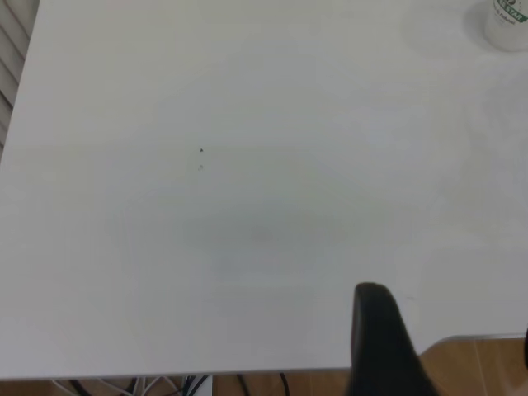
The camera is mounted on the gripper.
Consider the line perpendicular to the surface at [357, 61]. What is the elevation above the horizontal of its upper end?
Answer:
90°
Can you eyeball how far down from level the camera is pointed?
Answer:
63°
